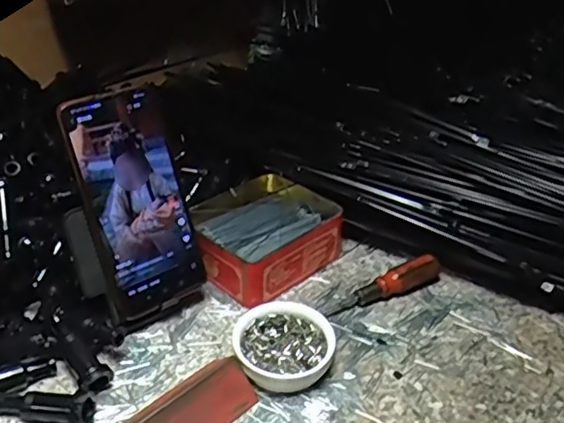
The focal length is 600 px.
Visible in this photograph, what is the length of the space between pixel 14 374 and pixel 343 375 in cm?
23.2

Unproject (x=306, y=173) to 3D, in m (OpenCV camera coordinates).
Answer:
(0.023, -0.035, 0.556)

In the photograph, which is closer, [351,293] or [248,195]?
[351,293]

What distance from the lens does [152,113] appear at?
461 millimetres

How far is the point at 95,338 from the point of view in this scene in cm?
44.1

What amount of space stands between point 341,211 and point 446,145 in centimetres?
10.8

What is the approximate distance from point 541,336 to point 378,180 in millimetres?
182

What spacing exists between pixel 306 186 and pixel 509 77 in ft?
0.666

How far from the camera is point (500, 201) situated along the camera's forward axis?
0.497 meters

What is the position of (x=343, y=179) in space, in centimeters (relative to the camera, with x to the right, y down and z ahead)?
(5.5, -2.8, 54.1)

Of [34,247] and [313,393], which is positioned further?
[34,247]

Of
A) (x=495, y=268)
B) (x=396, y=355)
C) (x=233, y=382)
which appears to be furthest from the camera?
(x=495, y=268)

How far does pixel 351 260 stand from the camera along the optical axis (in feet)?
1.849

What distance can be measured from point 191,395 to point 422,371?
0.171 meters

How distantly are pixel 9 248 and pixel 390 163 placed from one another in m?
0.326

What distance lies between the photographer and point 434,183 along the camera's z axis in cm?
52.4

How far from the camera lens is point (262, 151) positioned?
0.585 metres

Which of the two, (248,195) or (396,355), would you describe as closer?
(396,355)

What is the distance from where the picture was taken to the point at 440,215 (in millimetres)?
516

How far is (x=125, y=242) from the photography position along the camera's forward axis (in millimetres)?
453

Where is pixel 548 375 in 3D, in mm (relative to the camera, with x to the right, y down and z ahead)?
(196, 121, 451)

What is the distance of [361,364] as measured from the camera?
1.487 ft

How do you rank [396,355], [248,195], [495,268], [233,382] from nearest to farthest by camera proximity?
[233,382] < [396,355] < [495,268] < [248,195]
